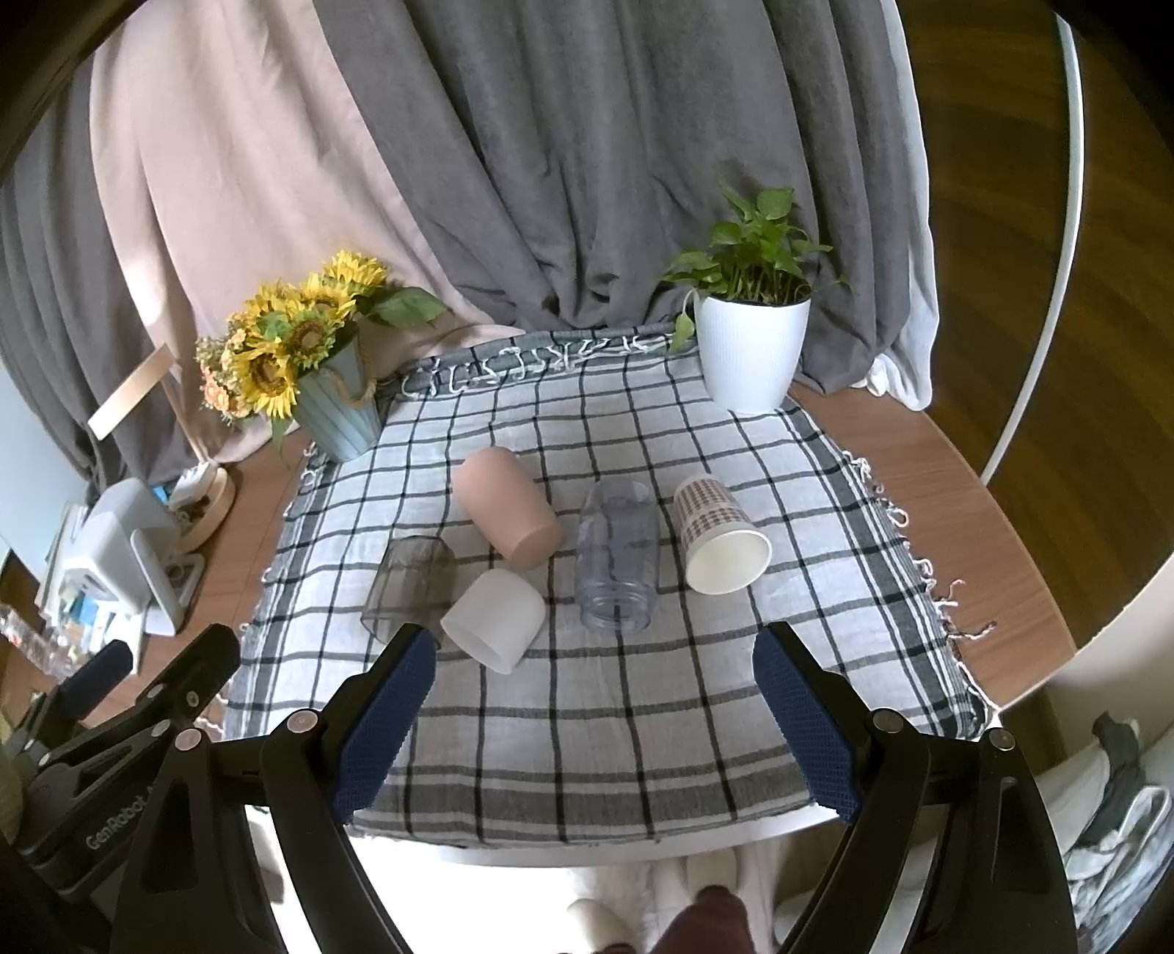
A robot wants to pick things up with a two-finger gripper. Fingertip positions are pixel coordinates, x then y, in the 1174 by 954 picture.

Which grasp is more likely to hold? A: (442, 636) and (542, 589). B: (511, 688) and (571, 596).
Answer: A

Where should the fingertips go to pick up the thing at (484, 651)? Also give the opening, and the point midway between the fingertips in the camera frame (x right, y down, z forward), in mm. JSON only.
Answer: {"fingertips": [[468, 664], [531, 575]], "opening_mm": 90, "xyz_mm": [-72, 89, 340]}

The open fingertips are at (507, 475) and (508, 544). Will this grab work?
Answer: No

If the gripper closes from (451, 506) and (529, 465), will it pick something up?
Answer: Yes

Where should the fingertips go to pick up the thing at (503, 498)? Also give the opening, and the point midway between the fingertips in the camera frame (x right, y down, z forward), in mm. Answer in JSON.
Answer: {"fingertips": [[468, 531], [547, 488]], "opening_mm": 85, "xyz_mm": [-78, 5, 412]}

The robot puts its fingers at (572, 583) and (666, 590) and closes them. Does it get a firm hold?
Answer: Yes

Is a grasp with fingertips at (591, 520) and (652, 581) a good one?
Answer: No

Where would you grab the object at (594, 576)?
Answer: [[570, 550], [670, 548]]

